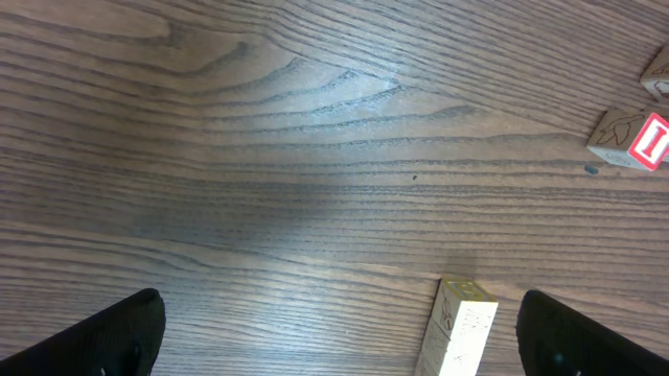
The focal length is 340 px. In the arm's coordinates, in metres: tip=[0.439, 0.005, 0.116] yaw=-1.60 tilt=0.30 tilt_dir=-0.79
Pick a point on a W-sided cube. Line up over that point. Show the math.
W-sided cube: pixel (628, 141)
Spot straight below the gripper: (293, 197)
Error right in the image ≈ 0.216 m
Error up in the image ≈ 0.035 m
Image right, in the arm's axes = (cos(yaw), sin(yaw)) = (cos(-1.60), sin(-1.60)) = (-0.029, -1.000)
Image up, in the arm's axes = (-sin(yaw), cos(yaw)) = (1.000, -0.029)
Move = error right × image right + error up × image up = 0.216 × (-0.029, -1.000) + 0.035 × (1.000, -0.029) = (0.029, -0.217) m
New position = tip + move = (0.439, 0.005) + (0.029, -0.217) = (0.468, -0.212) m
Length of the move = √(0.029² + (-0.217)²) = 0.219 m
Lined up before moving (within 0.02 m)? 0.219 ≥ 0.02, so no
